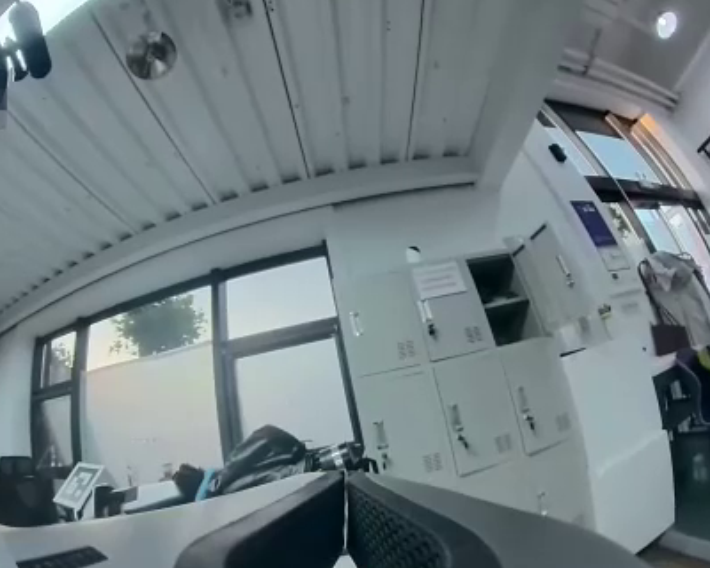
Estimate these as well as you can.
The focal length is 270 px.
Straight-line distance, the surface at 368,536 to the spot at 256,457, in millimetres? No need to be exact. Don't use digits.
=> Two hundred seven millimetres.
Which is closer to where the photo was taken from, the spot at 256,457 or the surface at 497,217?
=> The spot at 256,457.
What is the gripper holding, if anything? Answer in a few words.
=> Nothing, its jaws look empty.
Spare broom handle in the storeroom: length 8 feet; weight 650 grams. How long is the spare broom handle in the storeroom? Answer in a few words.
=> 8 feet
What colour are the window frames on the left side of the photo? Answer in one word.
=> Black
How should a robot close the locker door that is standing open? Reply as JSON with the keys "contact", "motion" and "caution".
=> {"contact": "the outer face of the door, near its free edge", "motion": "push gently so it swings on its hinges until shut", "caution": "make sure nothing is in the way and do not slam it"}
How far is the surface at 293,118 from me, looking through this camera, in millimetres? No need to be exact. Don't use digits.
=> One thousand five hundred fifty-six millimetres.
